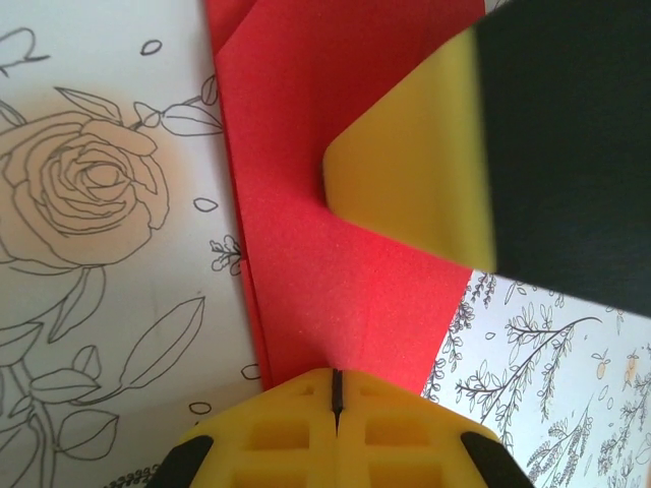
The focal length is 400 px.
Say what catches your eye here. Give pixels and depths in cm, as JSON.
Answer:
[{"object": "folded paper", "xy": [326, 254], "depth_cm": 9.3}]

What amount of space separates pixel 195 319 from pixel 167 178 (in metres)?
0.028

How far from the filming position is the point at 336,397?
75 millimetres

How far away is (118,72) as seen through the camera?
0.226 feet

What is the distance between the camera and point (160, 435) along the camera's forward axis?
75 millimetres

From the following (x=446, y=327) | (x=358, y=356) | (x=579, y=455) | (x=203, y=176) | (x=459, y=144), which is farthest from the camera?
(x=579, y=455)

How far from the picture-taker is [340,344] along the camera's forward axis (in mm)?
96

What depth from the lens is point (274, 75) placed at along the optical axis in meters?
0.084

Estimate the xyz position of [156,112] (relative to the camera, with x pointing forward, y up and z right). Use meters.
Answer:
(0.073, 0.024, -0.032)

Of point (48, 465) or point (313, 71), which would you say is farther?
point (313, 71)

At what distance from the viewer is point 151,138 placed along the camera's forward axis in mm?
72

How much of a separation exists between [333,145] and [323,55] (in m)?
0.025

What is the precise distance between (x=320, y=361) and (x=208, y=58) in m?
0.070

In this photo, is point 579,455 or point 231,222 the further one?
point 579,455

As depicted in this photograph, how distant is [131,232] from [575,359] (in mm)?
185

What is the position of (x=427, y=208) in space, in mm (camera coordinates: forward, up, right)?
(63, 6, 16)

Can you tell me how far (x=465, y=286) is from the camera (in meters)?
0.125

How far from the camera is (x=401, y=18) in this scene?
105mm
